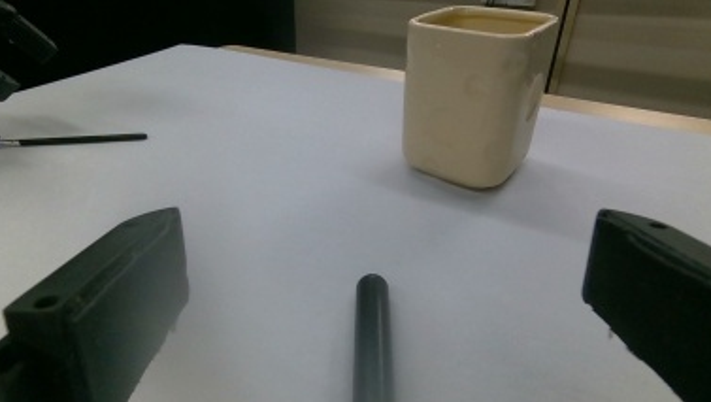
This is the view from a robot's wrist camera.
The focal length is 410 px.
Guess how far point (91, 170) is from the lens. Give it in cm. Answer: The depth is 33.1 cm.
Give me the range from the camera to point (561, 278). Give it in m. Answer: 0.224 m or so.
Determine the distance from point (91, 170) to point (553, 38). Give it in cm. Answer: approx 36.4 cm
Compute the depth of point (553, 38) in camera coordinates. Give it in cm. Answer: The camera is 27.0 cm from point (553, 38).
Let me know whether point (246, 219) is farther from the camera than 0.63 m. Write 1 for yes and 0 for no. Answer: 0
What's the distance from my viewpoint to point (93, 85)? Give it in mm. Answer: 515 mm.
